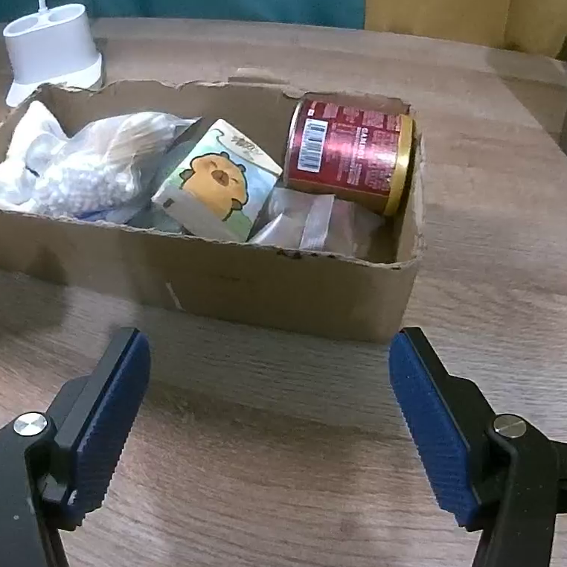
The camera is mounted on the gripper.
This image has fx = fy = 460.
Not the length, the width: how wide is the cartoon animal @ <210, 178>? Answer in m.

Best guess: 0.033 meters.

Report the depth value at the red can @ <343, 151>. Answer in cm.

22.5 centimeters from the camera.

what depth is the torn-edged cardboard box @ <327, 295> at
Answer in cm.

About 19.4 centimeters from the camera.

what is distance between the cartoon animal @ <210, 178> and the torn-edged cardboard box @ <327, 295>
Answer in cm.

Looks like 7.8 centimeters.

